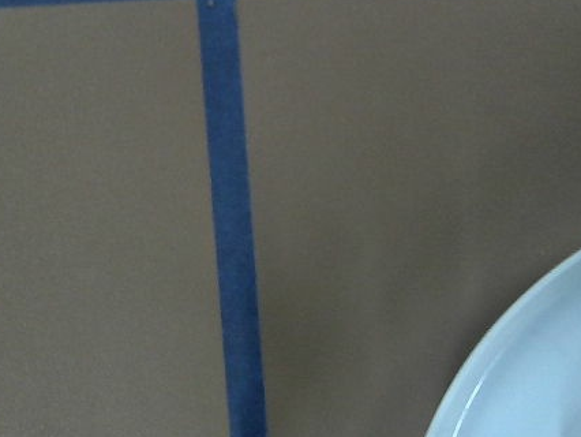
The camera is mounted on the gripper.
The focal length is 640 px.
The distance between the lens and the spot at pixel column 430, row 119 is 172mm.
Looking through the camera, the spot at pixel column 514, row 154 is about 173mm away.
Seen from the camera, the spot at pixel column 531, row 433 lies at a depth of 172mm.
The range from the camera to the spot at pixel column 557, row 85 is 172mm.
